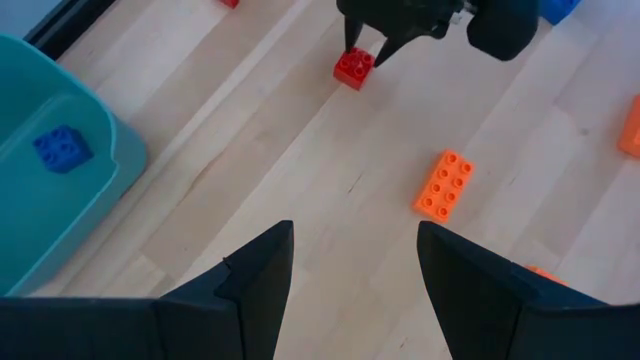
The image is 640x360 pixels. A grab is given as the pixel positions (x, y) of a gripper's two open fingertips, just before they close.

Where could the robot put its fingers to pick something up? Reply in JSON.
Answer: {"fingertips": [[42, 166], [94, 136]]}

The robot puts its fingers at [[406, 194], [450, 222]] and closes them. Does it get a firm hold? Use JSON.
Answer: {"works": true}

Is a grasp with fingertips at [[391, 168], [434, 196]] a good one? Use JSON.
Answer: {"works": false, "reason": "finger_hits_object"}

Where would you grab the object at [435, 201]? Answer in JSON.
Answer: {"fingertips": [[416, 172], [463, 201]]}

